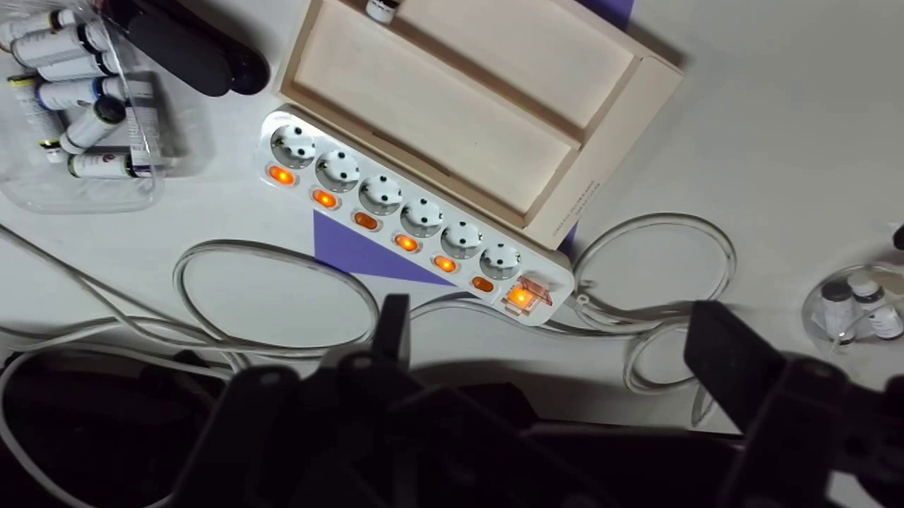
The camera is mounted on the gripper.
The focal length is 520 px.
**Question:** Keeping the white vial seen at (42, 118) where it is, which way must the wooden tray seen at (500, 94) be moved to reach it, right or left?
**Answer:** Left.

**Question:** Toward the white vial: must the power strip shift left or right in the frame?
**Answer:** Left.

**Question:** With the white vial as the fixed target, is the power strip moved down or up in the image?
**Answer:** Up.

